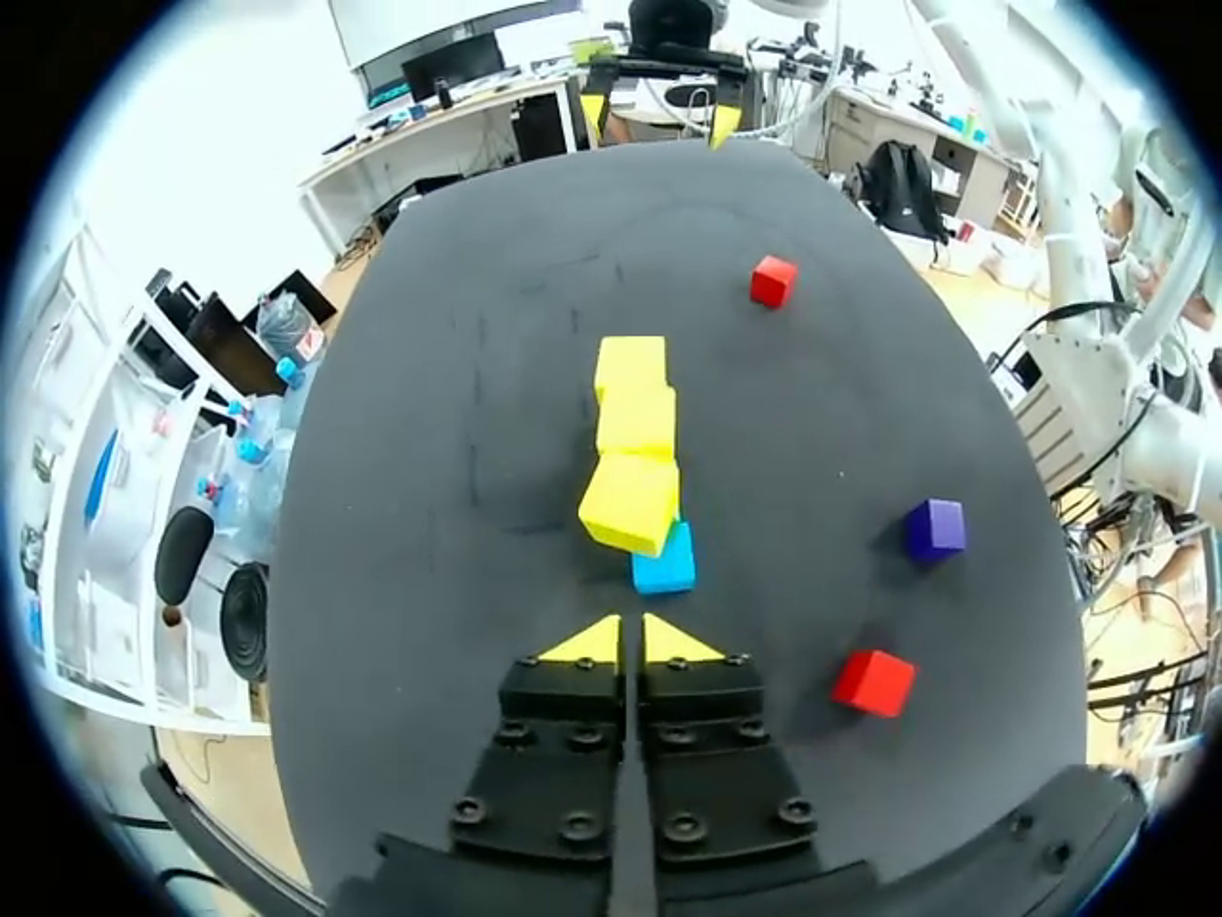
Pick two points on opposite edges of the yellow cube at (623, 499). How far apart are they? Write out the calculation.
Real size: about 3.3 cm
Endpoints: (587, 491), (674, 511)
Apparent size = sqrt((674 - 587)^2 + (511 - 491)^2) = 89 px
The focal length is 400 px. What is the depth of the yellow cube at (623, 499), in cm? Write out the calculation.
Depth = focal length * real size / apparent size = 400 * 3.3 / 89 = 14.8 cm
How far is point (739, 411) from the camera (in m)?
0.265
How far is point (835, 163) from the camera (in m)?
1.379
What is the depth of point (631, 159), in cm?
48.6
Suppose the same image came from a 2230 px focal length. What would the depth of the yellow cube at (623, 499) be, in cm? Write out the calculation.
Depth = focal length * real size / apparent size = 2230 * 3.3 / 89 = 82.7 cm
